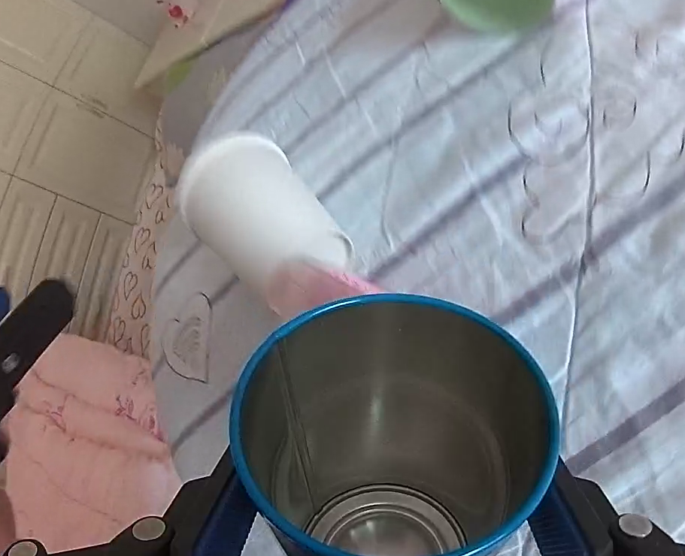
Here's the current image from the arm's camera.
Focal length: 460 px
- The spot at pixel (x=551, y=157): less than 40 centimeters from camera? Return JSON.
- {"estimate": true}
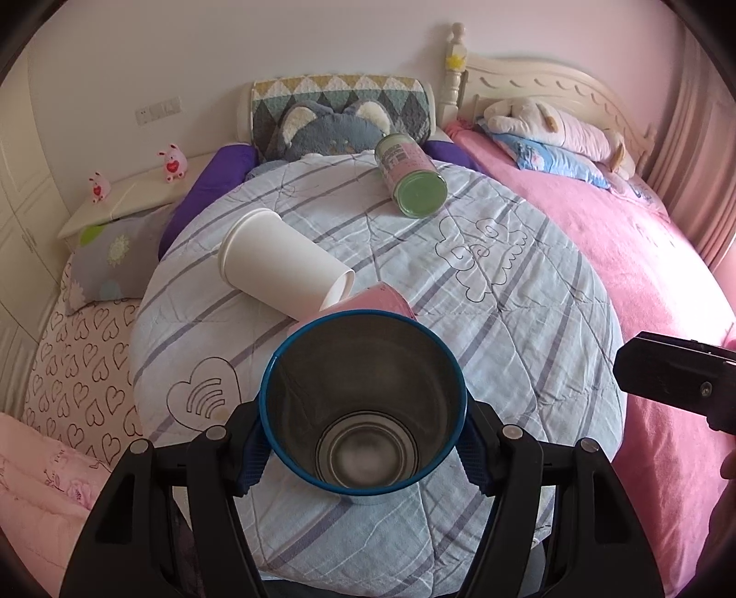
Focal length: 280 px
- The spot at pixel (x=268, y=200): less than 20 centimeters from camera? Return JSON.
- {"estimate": false}
